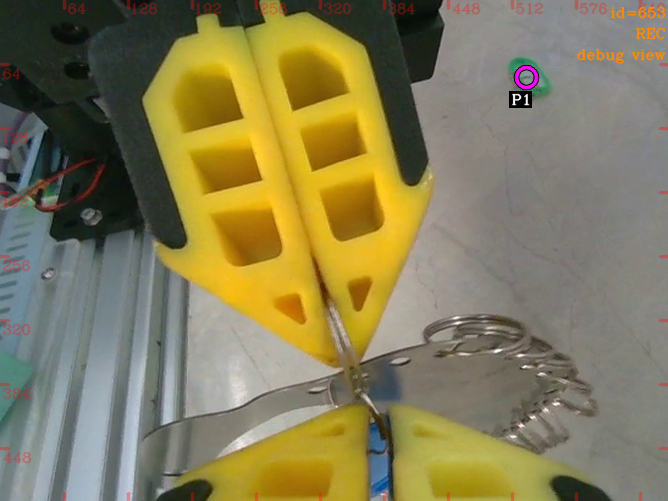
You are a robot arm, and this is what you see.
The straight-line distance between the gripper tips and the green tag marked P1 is 35cm.
